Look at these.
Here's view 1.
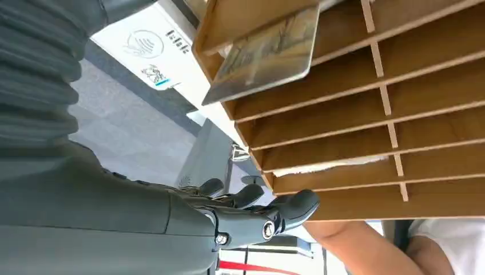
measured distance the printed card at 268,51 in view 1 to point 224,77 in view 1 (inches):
1
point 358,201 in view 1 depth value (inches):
8
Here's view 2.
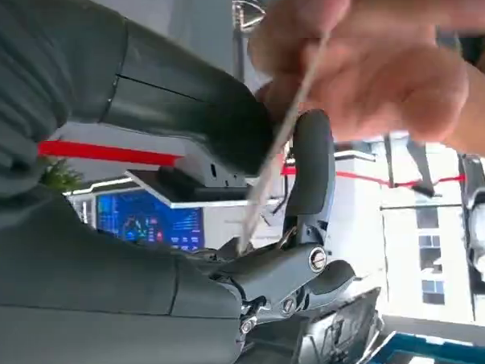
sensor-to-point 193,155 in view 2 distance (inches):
51
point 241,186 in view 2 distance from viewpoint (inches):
53
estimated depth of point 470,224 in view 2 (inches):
58
